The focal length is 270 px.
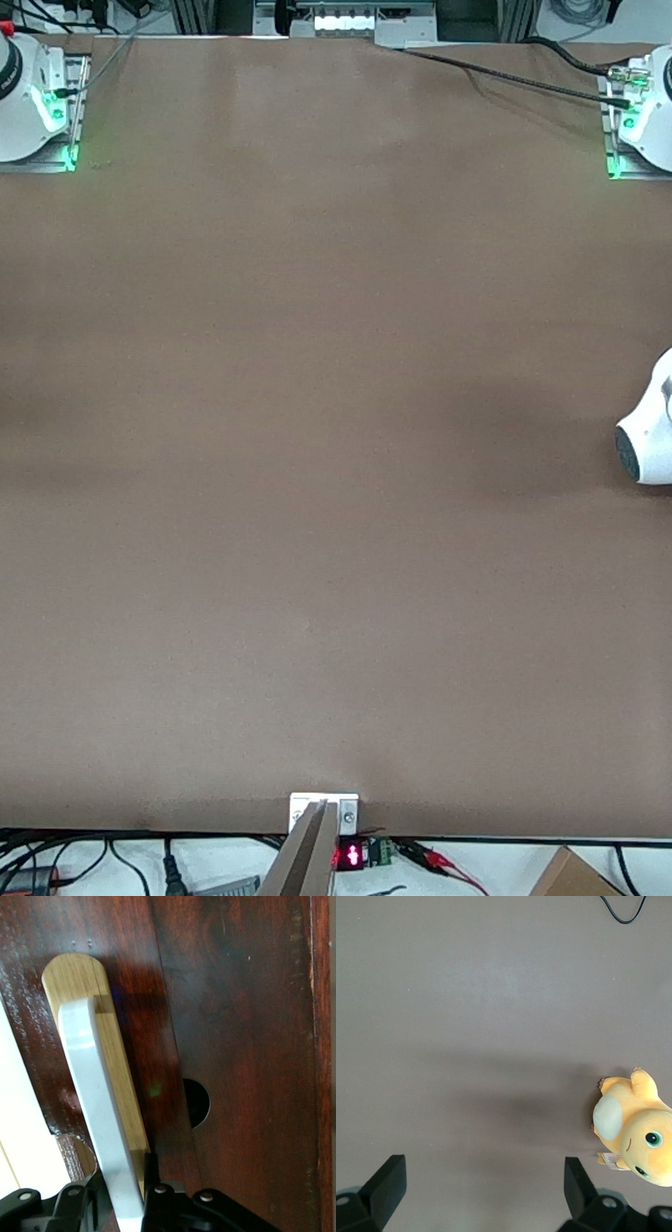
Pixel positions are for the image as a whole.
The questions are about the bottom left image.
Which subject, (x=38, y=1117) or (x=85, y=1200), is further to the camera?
(x=38, y=1117)

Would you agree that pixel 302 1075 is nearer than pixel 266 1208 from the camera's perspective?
Yes

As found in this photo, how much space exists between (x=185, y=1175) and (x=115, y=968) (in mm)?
124

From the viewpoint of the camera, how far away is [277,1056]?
0.643 ft

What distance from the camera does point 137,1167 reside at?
0.144 m

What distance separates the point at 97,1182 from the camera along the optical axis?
0.398 ft

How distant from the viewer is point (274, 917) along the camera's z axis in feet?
0.550

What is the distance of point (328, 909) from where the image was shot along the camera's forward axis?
0.557 ft

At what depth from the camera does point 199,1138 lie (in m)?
0.209

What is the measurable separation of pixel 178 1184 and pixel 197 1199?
2.5 centimetres

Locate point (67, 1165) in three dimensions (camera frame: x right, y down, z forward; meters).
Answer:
(-0.078, 0.079, 0.204)

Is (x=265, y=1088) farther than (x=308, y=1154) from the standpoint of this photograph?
No

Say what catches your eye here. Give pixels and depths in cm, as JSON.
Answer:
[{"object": "white bar handle", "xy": [97, 1120], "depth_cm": 11.3}]

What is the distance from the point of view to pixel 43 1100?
14.2 cm

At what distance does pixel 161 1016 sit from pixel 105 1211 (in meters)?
0.097

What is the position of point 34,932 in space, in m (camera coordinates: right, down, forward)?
(-0.061, -0.060, 0.119)

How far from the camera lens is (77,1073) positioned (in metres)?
0.107

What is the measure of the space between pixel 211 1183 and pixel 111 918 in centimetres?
20.2
